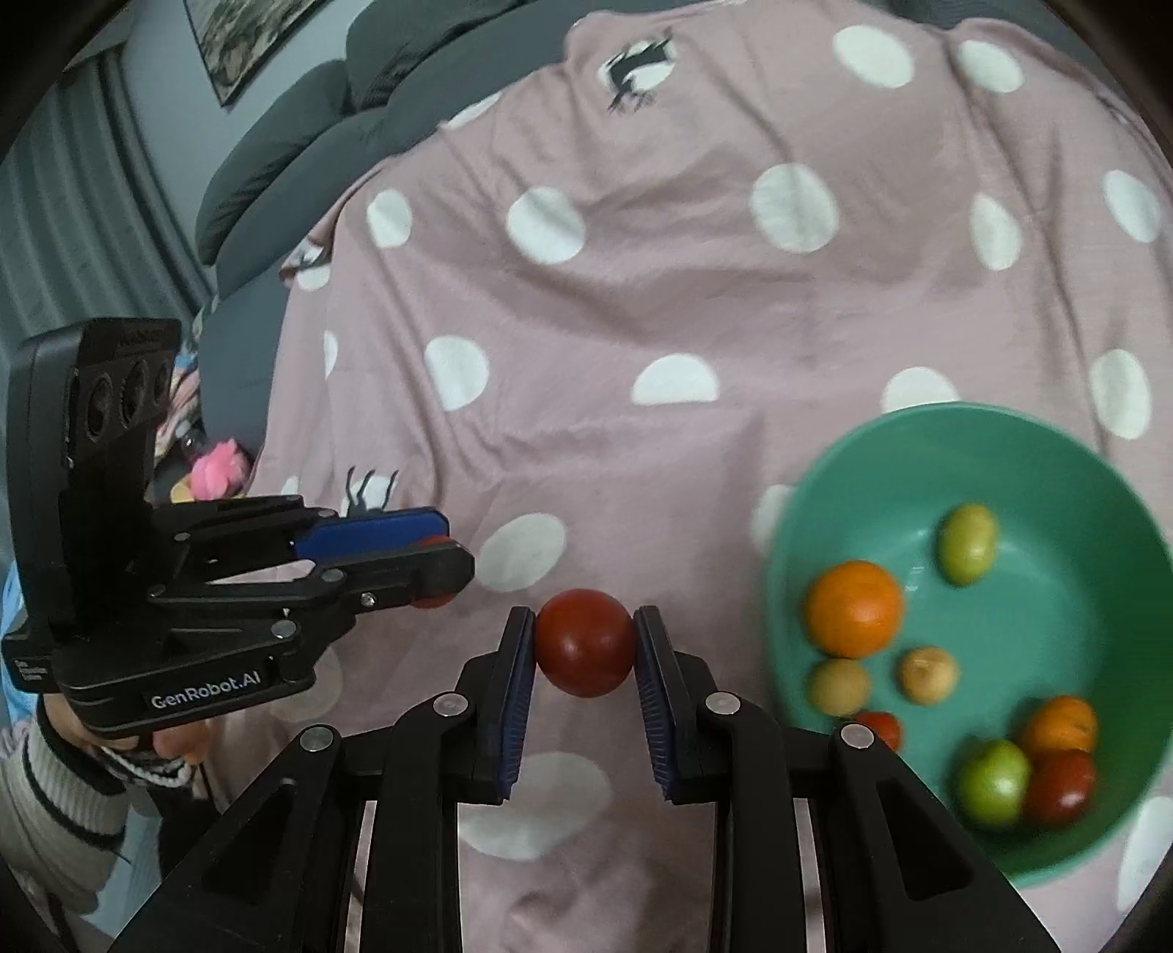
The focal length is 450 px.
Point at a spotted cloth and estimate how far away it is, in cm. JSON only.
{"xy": [605, 312], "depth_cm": 35.5}
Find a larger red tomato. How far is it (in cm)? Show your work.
Pixel: (584, 633)
Edge pixels: (585, 589), (585, 697)
Span in pixels = 697 - 589 = 108 px
Physical span ~ 2.8 cm
Depth = focal length * physical span / span in pixels = 450 * 2.8 / 108 = 11.7 cm
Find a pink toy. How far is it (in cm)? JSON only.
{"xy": [221, 471], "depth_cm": 61.2}
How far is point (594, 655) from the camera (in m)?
0.106
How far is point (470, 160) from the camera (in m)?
0.318
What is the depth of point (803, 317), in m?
0.307
